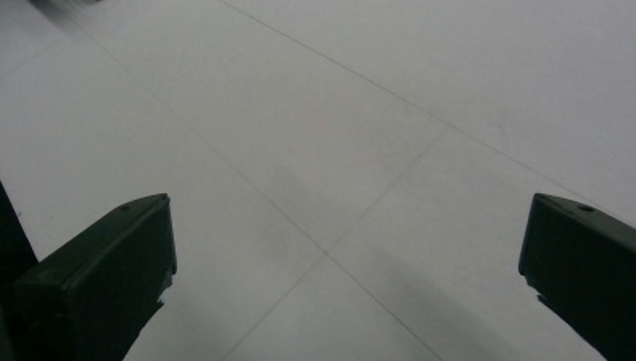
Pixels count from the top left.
Question: Is the spot at pixel x=185, y=55 at a shallower depth than the spot at pixel x=565, y=170?
a. No b. Yes
Answer: a. No

Question: Need to know if the spot at pixel x=409, y=166 is further from the camera than the spot at pixel x=129, y=87.
a. No b. Yes
Answer: a. No

Question: Do you think the spot at pixel x=490, y=205 or the spot at pixel x=0, y=202 is closer to the camera?
a. the spot at pixel x=490, y=205 b. the spot at pixel x=0, y=202
Answer: a. the spot at pixel x=490, y=205

Question: how far apart the spot at pixel x=409, y=166 and the spot at pixel x=129, y=87
a. 41 cm b. 20 cm
Answer: b. 20 cm

